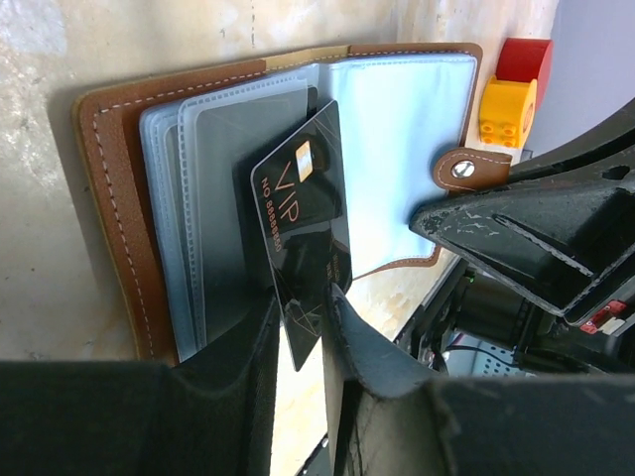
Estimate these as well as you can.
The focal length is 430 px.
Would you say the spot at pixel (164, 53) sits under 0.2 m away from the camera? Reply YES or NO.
YES
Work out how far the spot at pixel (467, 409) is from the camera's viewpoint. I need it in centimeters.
About 3.3 cm from the camera.
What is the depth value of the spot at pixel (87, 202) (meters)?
I'd say 0.093 m.
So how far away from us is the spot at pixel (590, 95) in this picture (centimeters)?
Roughly 55.5 cm.
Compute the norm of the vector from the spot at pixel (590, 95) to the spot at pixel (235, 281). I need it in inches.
approx 23.6 in
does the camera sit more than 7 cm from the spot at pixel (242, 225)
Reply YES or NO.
YES
